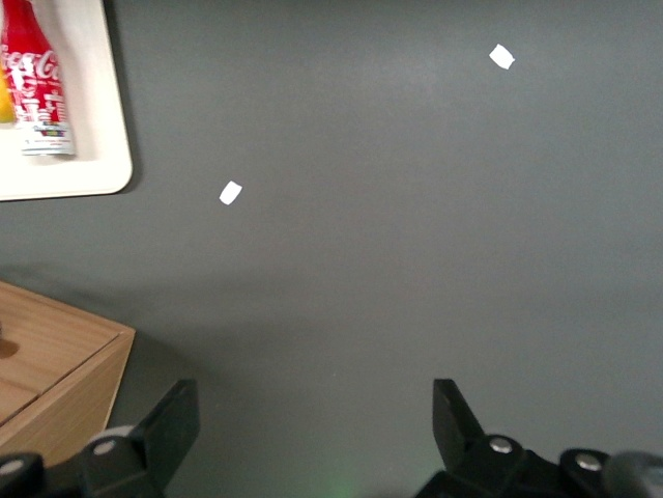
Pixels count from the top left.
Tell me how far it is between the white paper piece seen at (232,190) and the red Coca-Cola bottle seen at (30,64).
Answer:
25.1 centimeters
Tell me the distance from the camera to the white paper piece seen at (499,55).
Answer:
48.1 centimeters
